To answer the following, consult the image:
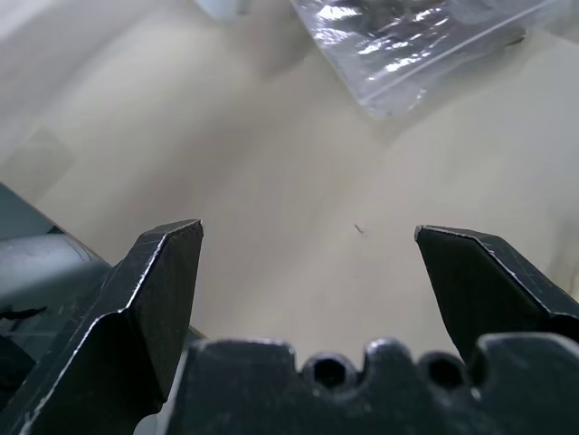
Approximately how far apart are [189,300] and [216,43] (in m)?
0.27

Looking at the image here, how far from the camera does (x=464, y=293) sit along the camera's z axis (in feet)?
0.26

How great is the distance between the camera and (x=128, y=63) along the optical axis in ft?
0.97

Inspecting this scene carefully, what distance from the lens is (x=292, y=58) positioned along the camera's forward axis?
0.29 metres

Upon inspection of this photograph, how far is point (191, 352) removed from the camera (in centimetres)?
5.3

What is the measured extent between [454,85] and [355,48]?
0.280 ft

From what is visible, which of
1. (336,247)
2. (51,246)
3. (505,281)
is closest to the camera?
(505,281)

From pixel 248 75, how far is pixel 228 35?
0.04 meters

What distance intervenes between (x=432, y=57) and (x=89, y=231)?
29.8 centimetres

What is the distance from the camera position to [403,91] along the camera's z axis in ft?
0.92

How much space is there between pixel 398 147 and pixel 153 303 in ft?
0.79

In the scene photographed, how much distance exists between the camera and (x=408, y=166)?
0.861ft

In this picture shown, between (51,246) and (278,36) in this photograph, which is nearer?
(278,36)

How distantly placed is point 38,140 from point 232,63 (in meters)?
0.16

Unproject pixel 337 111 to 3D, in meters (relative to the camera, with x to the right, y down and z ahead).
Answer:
(0.042, -0.083, 0.277)

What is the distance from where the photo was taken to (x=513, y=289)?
6.5 cm

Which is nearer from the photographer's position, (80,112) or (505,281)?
(505,281)

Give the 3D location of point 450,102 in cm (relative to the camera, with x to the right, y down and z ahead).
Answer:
(13.1, -9.0, 27.9)

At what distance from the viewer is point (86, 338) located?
0.177 ft

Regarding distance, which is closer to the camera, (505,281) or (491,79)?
(505,281)

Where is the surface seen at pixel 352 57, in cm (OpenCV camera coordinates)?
(5.6, -13.1, 29.1)

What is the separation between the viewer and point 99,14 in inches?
12.40

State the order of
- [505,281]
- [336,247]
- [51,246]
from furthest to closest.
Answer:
[51,246] → [336,247] → [505,281]
